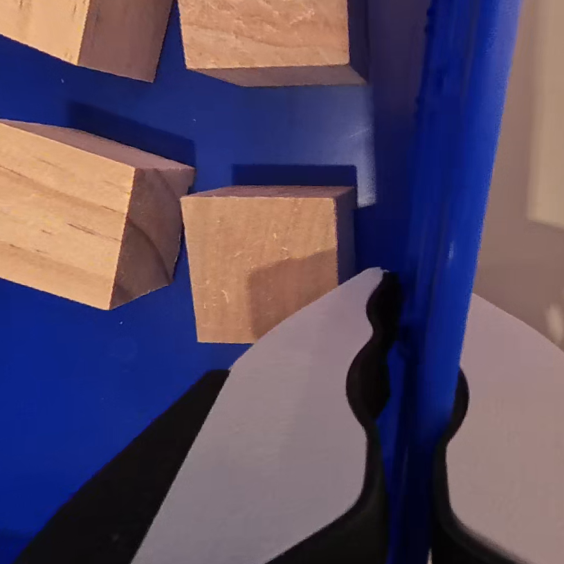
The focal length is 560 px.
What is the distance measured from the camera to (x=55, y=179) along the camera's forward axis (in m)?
0.157

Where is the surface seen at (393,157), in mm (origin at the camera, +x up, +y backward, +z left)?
(37, -168, -36)

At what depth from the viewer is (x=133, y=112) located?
0.188 m

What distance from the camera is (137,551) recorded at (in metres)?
0.069

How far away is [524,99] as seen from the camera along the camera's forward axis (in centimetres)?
15.8

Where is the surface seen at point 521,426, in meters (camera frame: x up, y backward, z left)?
(-0.022, -0.076, -0.037)

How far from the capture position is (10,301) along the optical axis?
217 mm

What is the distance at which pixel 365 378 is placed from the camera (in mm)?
95

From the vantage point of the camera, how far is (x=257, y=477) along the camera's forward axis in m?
0.076

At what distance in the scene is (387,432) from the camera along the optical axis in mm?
134

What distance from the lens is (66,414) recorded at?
222 millimetres
